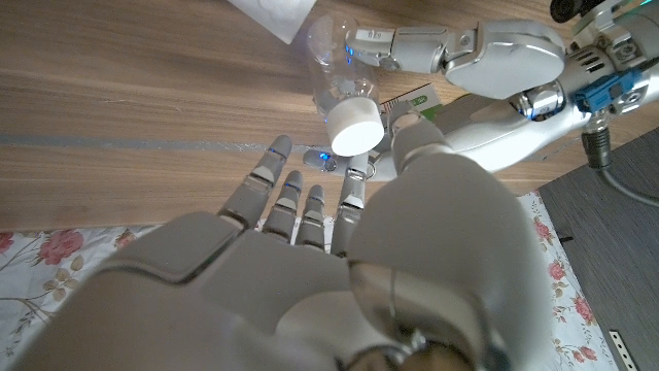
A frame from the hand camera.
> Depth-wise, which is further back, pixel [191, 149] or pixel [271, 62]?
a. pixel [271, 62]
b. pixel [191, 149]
b
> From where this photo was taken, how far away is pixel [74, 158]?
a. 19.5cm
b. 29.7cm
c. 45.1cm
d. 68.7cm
b
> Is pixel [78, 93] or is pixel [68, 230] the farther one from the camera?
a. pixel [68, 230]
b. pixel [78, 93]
a
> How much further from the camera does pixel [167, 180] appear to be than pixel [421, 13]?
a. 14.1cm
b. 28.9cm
a
